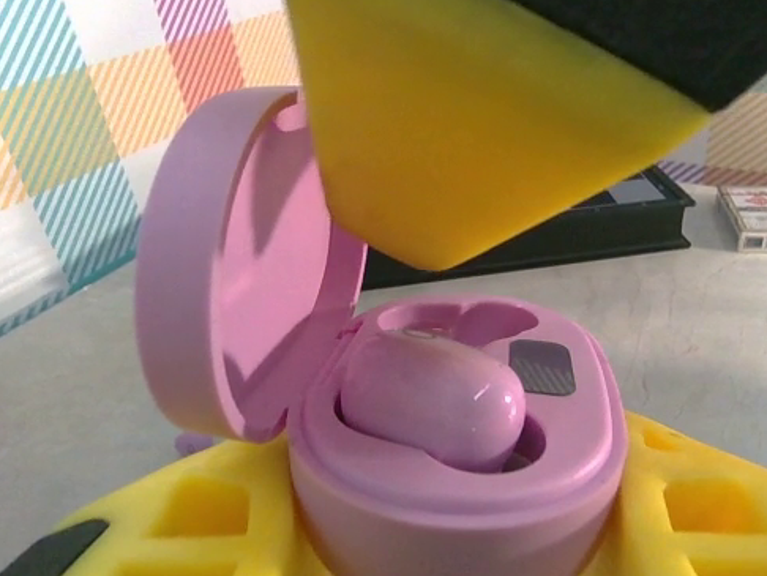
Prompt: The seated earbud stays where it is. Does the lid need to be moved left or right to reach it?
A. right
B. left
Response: A

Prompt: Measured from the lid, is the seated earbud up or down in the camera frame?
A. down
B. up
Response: A

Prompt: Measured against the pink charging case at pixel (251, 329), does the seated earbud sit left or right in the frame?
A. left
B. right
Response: B

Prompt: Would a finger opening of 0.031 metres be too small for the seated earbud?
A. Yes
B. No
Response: B

